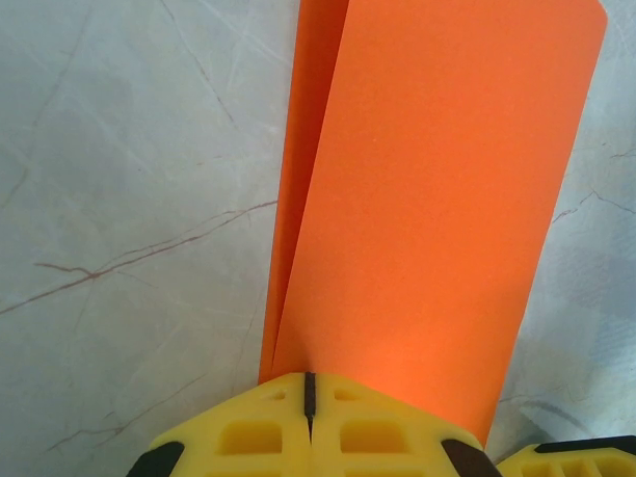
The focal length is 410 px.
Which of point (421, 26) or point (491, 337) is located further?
point (491, 337)

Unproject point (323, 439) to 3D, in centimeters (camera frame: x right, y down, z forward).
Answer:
(0.1, 3.1, 6.3)

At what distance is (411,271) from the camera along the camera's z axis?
105 millimetres

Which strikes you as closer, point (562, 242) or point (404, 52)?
point (404, 52)

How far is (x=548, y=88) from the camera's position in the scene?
0.404 ft

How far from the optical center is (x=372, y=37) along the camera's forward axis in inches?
3.29

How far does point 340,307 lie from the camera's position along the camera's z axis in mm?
94

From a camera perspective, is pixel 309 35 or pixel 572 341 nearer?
pixel 309 35

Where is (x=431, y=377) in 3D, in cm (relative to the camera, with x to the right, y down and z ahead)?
(3.4, 4.1, 12.1)

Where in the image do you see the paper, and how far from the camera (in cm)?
(438, 190), 10.4 cm

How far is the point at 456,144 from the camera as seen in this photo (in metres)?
0.105

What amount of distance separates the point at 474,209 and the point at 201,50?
3.24 inches

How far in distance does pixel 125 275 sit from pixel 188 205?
1.6 cm

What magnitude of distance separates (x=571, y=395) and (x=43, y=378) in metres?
0.207

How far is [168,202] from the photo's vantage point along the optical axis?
0.068m

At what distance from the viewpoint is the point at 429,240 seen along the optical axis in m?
0.106

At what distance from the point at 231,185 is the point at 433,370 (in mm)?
84

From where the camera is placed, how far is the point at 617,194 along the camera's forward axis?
16.9cm
